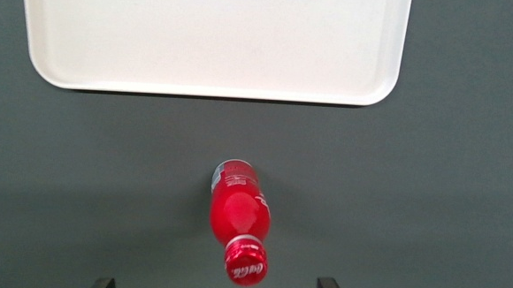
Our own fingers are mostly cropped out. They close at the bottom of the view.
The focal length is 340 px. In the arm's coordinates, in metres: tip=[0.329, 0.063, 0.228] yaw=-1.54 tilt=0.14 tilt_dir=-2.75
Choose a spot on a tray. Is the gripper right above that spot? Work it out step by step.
Tray: pixel (212, 26)
Where the gripper would land: (215, 160)
Gap right in the picture ≈ 0.002 m
Gap up in the picture ≈ 0.143 m
Picture right, in the arm's axes = (cos(yaw), sin(yaw)) = (cos(-1.54), sin(-1.54)) = (0.031, -1.000)
Picture up, in the arm's axes = (-sin(yaw), cos(yaw)) = (1.000, 0.031)
Move = gap right × picture right + gap up × picture up = 0.002 × (0.031, -1.000) + 0.143 × (1.000, 0.031) = (0.143, 0.002) m
Target = tip + move = (0.329, 0.063) + (0.143, 0.002) = (0.472, 0.065) m
Distance to move = √(0.143² + 0.002²) = 0.143 m
Lined up (within 0.02 m)? 0.143 ≥ 0.02, so no
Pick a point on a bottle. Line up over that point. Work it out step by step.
Bottle: pixel (240, 216)
Where the gripper would land: (215, 160)
Gap right in the picture ≈ 0.019 m
Gap up in the picture ≈ -0.011 m
Picture right, in the arm's axes = (cos(yaw), sin(yaw)) = (cos(-1.54), sin(-1.54)) = (0.031, -1.000)
Picture up, in the arm's axes = (-sin(yaw), cos(yaw)) = (1.000, 0.031)
Move = gap right × picture right + gap up × picture up = 0.019 × (0.031, -1.000) + (-0.011) × (1.000, 0.031) = (-0.010, -0.019) m
Target = tip + move = (0.329, 0.063) + (-0.010, -0.019) = (0.319, 0.044) m
Distance to move = √((-0.010)² + (-0.019)²) = 0.021 m
Lined up before the move (within 0.02 m)? 0.021 ≥ 0.02, so no
